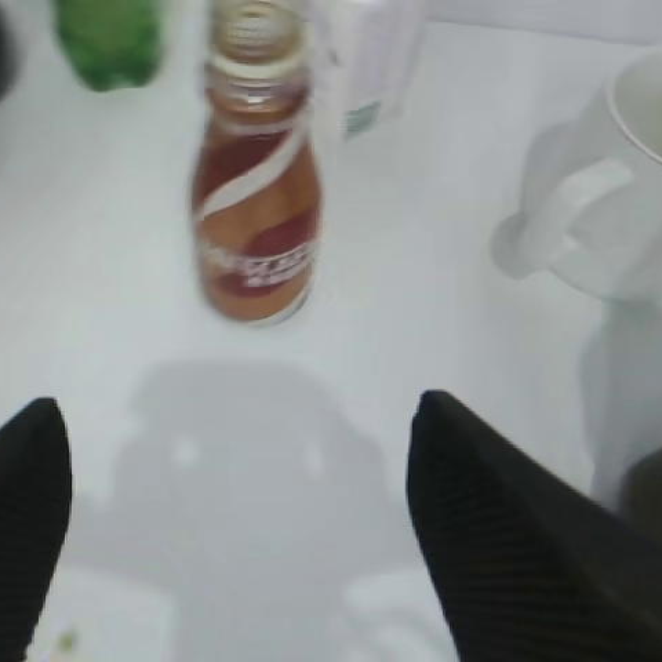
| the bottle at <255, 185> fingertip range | 128 millimetres |
